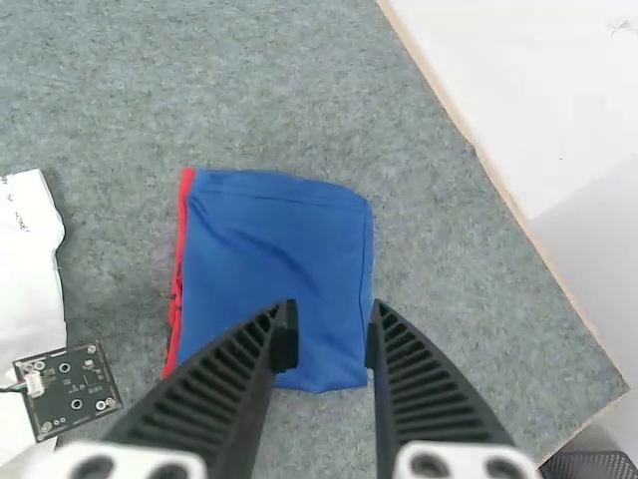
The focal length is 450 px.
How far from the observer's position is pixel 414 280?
16.60 inches

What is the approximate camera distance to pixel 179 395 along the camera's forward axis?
91mm

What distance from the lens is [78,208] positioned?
0.352 m

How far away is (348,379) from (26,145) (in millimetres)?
312

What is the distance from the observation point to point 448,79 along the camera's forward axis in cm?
51.9

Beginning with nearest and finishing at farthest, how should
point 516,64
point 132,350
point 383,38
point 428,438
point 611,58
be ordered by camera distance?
1. point 428,438
2. point 132,350
3. point 611,58
4. point 516,64
5. point 383,38

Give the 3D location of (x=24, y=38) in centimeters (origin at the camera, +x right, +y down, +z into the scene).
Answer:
(-26.8, -17.7, 39.2)

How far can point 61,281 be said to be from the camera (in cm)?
32.8

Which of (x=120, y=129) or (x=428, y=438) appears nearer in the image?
(x=428, y=438)

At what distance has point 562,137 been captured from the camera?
0.434 meters

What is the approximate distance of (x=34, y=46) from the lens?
1.287ft

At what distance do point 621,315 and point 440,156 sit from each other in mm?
240

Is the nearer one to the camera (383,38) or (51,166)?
(51,166)

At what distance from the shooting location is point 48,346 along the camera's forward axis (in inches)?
12.22

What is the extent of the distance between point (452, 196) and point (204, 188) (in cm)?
25.8

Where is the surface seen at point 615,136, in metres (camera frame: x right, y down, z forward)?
(0.252, -0.091, 0.397)

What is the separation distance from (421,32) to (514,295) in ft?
1.048

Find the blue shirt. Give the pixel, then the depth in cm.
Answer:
(274, 270), 34.4 cm
